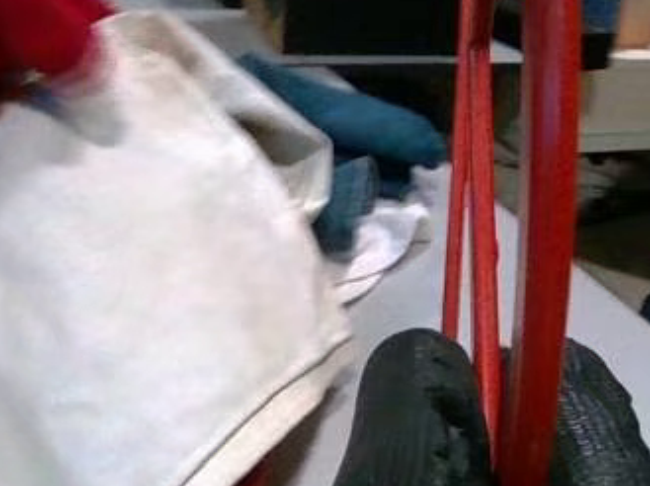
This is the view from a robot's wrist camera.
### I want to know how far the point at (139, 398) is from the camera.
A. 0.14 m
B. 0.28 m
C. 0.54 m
B

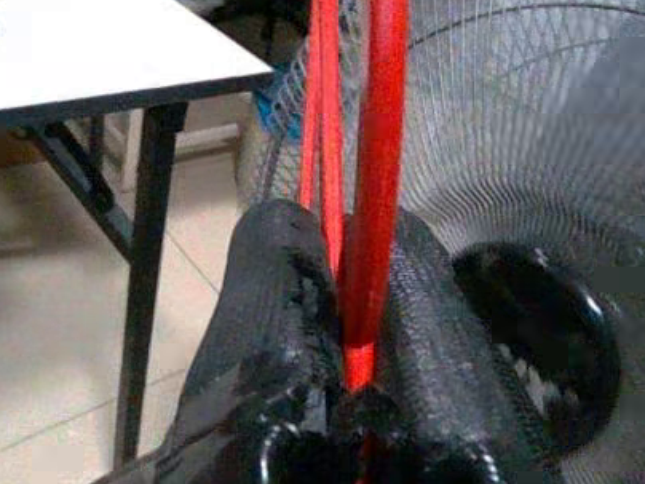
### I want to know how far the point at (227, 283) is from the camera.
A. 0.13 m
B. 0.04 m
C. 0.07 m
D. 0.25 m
C

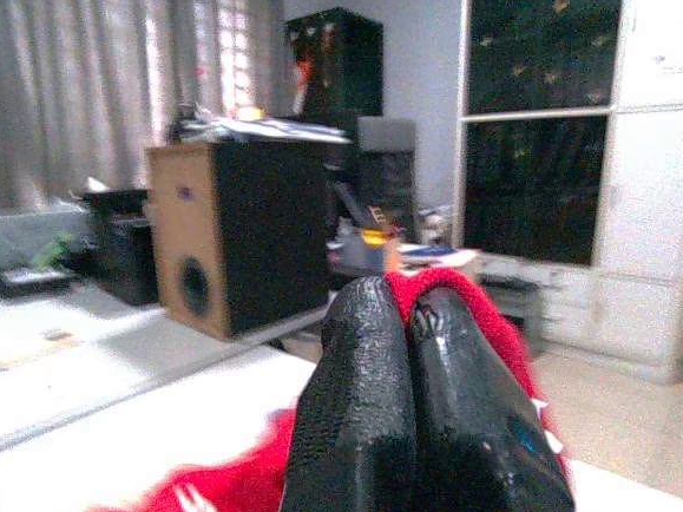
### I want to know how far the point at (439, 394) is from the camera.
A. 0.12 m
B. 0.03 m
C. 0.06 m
C

